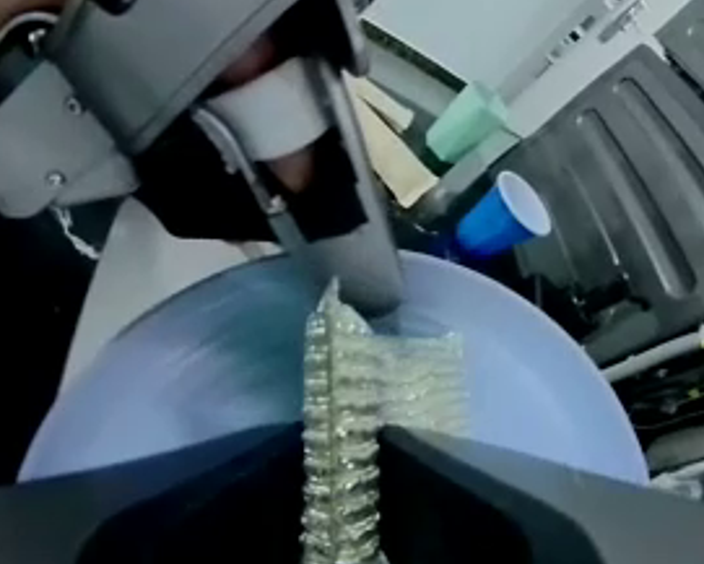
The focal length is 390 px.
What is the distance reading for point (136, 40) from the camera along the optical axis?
7.0 centimetres

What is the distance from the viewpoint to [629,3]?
151.5 centimetres

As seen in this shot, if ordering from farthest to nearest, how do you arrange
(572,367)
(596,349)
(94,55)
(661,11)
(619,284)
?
(661,11), (596,349), (619,284), (572,367), (94,55)

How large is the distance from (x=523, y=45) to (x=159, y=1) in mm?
2480

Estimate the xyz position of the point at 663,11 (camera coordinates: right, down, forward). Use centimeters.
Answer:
(174.8, -144.7, 150.1)

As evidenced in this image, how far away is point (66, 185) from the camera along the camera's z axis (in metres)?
0.105

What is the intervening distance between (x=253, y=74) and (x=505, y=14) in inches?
92.10

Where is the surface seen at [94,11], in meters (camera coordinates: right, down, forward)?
(-0.056, -0.057, 0.063)

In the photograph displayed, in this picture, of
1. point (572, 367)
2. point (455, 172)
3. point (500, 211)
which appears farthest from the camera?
point (455, 172)

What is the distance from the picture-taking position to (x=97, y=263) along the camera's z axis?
0.194 m

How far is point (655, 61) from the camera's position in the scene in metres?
0.518

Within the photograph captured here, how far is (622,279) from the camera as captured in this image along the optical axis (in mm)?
265

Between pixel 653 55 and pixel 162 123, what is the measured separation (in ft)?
2.677

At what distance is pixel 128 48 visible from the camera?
2.78 inches

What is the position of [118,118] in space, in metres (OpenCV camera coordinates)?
(-0.058, -0.039, 0.083)

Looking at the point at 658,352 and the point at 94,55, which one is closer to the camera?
the point at 94,55

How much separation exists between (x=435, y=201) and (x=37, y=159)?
1.200ft

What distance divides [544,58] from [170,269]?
98.99 inches

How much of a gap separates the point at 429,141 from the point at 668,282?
41.0 centimetres

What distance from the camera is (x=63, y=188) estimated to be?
10.5cm

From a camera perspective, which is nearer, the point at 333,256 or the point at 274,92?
the point at 274,92

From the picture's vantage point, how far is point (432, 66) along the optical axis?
2079mm

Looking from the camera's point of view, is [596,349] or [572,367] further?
[596,349]
